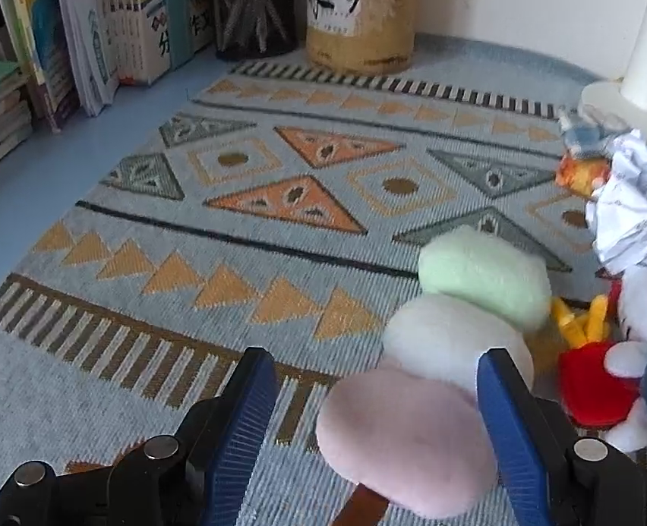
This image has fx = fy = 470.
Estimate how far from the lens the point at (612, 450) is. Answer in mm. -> About 69 mm.
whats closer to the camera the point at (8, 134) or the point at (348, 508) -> The point at (348, 508).
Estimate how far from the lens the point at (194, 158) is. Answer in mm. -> About 273 mm.
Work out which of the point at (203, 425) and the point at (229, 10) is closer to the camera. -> The point at (203, 425).
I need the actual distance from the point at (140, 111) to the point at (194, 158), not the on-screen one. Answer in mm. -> About 96 mm.
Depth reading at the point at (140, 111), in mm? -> About 326 mm.
